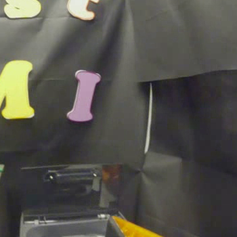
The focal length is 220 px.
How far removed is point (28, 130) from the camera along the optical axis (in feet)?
3.209

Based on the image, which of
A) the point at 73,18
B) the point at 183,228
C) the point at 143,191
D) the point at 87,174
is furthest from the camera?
the point at 143,191

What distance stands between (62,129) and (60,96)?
0.631 feet

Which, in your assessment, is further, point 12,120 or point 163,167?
point 163,167

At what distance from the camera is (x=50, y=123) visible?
1.029m

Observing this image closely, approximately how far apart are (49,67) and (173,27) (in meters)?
0.628

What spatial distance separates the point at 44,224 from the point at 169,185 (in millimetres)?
646

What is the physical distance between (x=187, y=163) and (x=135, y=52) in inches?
27.37

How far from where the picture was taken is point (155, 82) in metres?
1.146

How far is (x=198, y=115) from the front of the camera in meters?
0.909

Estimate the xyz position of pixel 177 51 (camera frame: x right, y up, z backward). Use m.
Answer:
(0.274, 0.330, -0.883)

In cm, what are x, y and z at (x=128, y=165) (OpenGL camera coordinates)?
(6.1, -28.8, -118.4)

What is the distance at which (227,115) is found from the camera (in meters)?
0.775

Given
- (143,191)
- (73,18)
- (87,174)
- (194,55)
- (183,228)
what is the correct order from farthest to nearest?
(143,191), (73,18), (183,228), (194,55), (87,174)

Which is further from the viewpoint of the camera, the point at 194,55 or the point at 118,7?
the point at 118,7

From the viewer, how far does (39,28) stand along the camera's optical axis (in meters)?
0.941

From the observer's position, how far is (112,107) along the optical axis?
3.784 feet

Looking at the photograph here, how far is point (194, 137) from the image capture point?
93.7 cm

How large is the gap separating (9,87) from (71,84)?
1.002 ft

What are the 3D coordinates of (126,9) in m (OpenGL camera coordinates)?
(0.101, 0.731, -1.134)

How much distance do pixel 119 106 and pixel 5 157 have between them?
0.657 m

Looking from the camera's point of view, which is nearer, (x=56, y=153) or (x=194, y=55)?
(x=194, y=55)

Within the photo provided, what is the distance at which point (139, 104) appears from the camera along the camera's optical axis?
1.180 m
